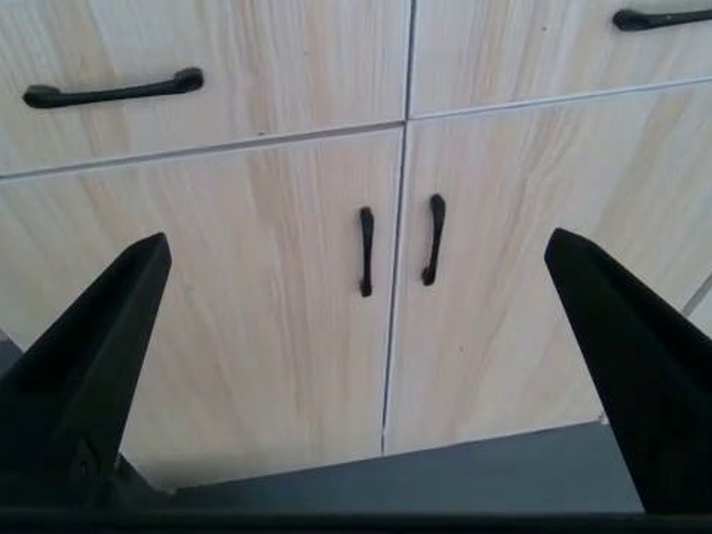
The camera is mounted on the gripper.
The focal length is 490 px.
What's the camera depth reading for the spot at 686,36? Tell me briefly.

Looks like 45.7 cm.

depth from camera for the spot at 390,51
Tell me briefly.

It's about 38.5 cm away.

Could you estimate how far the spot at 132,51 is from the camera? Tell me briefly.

It's about 33.7 cm away.

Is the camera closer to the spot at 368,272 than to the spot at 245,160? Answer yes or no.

no

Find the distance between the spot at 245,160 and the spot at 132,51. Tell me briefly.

Close to 12.6 cm.

